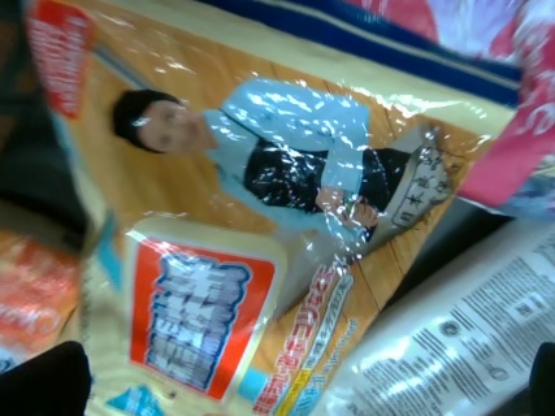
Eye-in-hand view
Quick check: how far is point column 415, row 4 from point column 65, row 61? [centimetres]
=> 10
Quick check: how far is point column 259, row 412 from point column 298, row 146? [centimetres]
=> 12
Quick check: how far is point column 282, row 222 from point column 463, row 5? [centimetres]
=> 8
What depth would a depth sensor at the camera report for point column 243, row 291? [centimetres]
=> 14
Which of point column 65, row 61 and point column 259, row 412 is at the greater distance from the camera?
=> point column 259, row 412
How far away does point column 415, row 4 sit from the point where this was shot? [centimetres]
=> 11
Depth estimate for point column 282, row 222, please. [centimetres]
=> 13
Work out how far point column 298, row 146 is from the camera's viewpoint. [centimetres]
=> 12
